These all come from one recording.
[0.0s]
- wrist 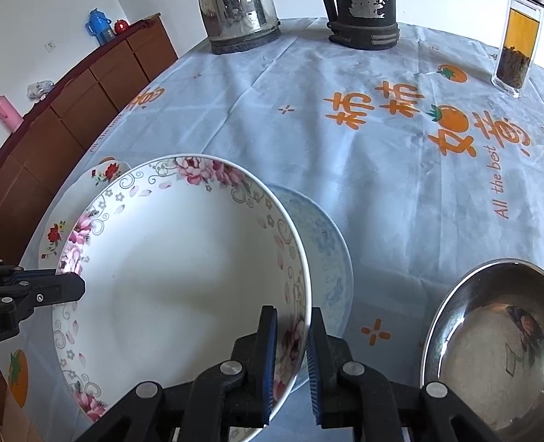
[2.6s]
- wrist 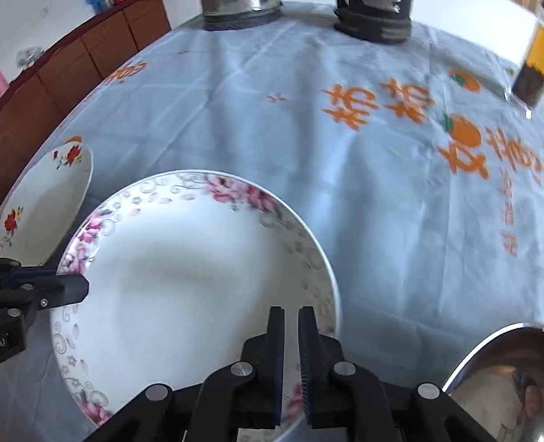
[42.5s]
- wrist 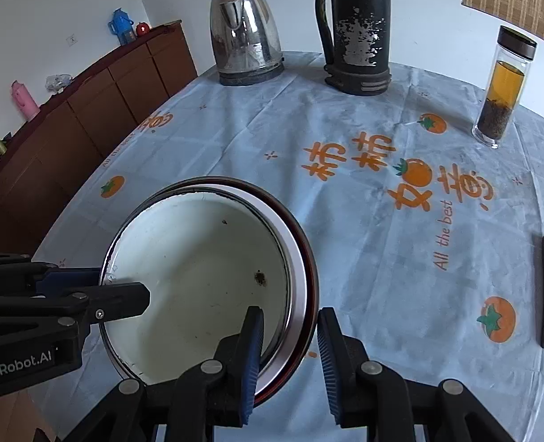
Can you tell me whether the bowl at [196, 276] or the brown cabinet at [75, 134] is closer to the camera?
bowl

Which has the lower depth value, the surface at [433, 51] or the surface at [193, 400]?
surface at [193, 400]

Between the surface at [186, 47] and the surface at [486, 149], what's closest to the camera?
surface at [486, 149]

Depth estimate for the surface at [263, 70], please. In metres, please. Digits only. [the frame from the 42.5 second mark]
0.554

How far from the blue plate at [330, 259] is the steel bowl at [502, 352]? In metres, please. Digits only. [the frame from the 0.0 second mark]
0.144

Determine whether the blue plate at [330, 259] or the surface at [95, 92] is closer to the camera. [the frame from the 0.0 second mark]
blue plate at [330, 259]

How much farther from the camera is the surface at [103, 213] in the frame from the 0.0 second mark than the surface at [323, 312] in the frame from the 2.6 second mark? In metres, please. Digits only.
0.031

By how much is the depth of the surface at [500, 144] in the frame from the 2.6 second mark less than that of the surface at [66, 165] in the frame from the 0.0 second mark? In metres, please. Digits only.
1.277

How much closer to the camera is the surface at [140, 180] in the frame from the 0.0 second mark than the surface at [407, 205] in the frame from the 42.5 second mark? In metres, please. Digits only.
0.145

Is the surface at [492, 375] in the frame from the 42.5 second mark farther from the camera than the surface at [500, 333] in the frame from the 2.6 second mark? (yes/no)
yes

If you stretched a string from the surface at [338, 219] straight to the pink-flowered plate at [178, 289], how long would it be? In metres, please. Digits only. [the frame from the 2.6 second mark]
0.122

